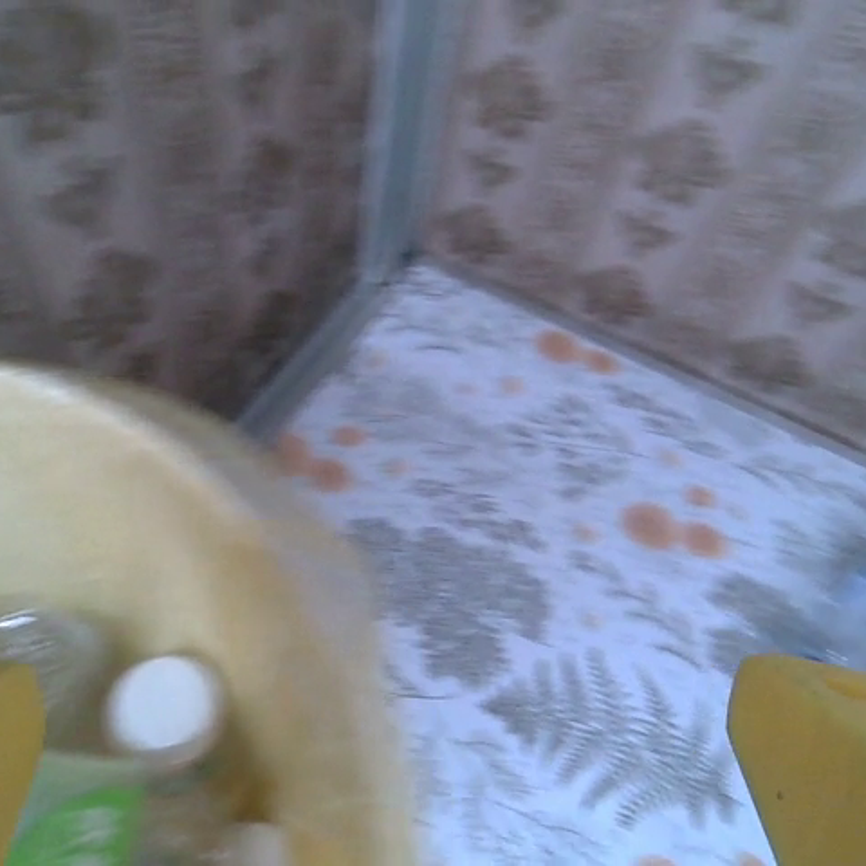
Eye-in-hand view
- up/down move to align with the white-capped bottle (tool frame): Down: 13.8 cm
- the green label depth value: 23.0 cm
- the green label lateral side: Left
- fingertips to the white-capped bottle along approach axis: 12.6 cm
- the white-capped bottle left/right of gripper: Left
